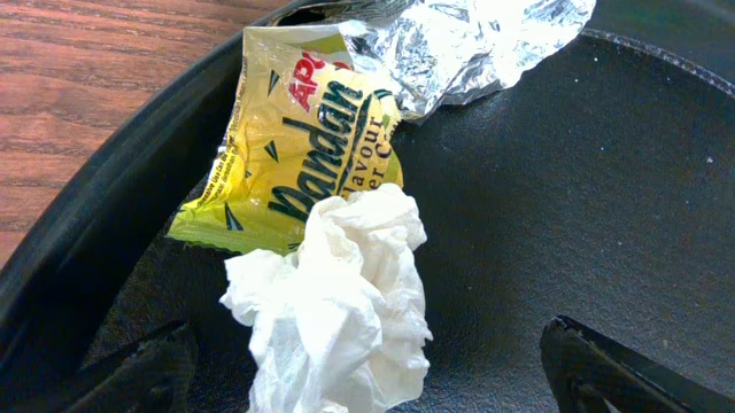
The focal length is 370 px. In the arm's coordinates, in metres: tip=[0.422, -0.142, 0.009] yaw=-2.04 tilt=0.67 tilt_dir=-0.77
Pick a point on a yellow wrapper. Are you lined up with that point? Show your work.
Yellow wrapper: at (304, 150)
Where the gripper would land if lowered straight down: (366, 339)
Offset right in the picture ≈ -0.017 m
Offset up in the picture ≈ 0.045 m
Picture right, in the arm's axes = (cos(yaw), sin(yaw)) = (cos(-2.04), sin(-2.04)) = (-0.452, -0.892)
Picture up, in the arm's axes = (-sin(yaw), cos(yaw)) = (0.892, -0.452)
Move = offset right · picture right + offset up · picture up = -0.017 · (-0.452, -0.892) + 0.045 · (0.892, -0.452) = (0.048, -0.005) m
New position = tip + move = (0.422, -0.142) + (0.048, -0.005) = (0.470, -0.147) m
Distance to move = √(0.048² + (-0.005)²) = 0.048 m
Lined up (within 0.02 m)? 0.048 ≥ 0.02, so no
